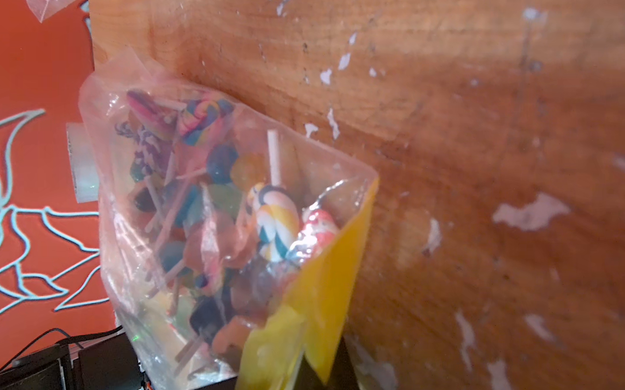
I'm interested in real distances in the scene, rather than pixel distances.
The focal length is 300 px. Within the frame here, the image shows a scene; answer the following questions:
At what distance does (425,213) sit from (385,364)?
0.151 ft

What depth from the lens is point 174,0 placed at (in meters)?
0.176

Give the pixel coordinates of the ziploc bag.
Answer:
[128,286]

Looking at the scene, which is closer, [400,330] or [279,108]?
[400,330]

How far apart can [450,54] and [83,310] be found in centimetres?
79.3

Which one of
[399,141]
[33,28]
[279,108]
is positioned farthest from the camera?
[33,28]

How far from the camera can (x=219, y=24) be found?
0.452ft

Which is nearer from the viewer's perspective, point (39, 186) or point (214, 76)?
point (214, 76)

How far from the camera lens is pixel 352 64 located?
8.1cm

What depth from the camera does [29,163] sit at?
49.9 centimetres

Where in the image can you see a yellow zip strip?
(324, 278)

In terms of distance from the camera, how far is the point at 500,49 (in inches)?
2.10

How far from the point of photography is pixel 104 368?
0.342 m

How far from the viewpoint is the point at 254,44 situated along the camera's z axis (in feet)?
0.385

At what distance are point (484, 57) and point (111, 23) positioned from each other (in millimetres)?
398

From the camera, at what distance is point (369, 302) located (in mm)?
90

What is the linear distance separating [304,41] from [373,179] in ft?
0.160

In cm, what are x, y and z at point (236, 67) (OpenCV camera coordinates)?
(-3.3, -5.3, 13.1)

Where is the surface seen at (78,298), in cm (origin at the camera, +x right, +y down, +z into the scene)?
(-46.1, 18.8, 62.1)
